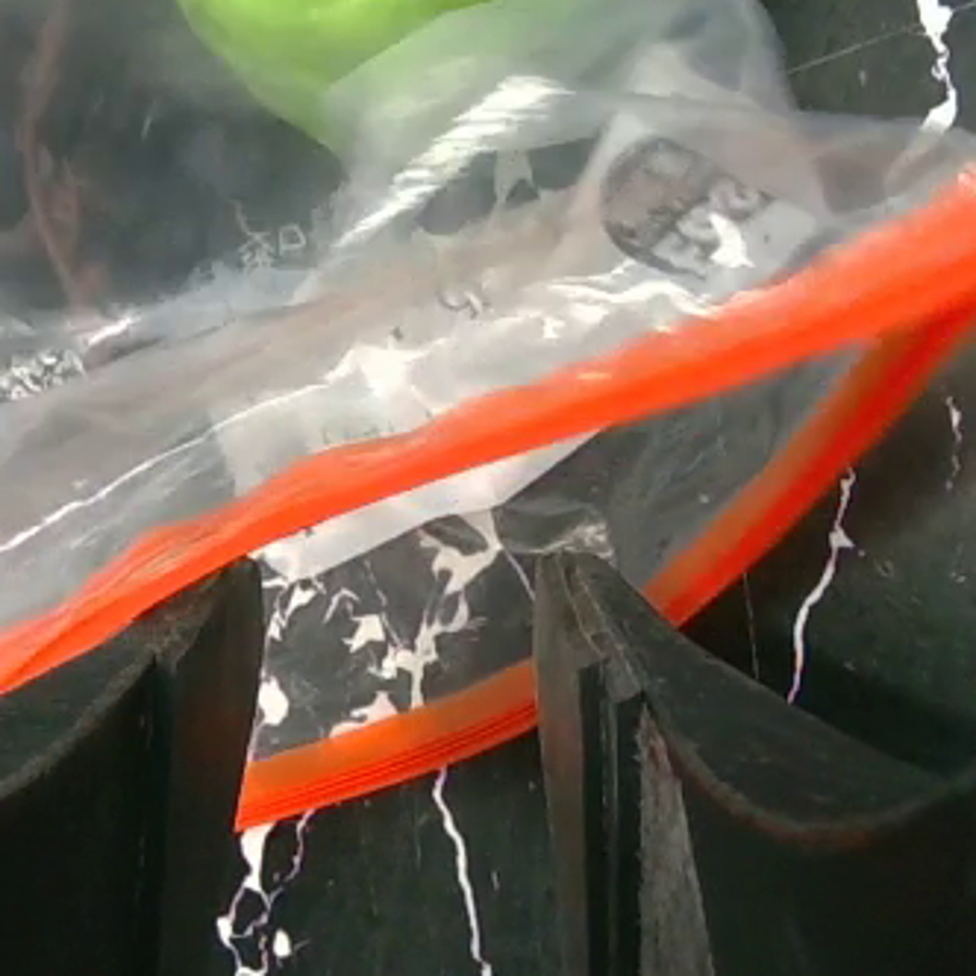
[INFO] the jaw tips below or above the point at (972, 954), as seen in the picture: above
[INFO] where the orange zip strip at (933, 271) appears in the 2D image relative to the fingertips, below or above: above
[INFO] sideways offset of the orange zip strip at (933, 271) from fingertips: 2in to the right
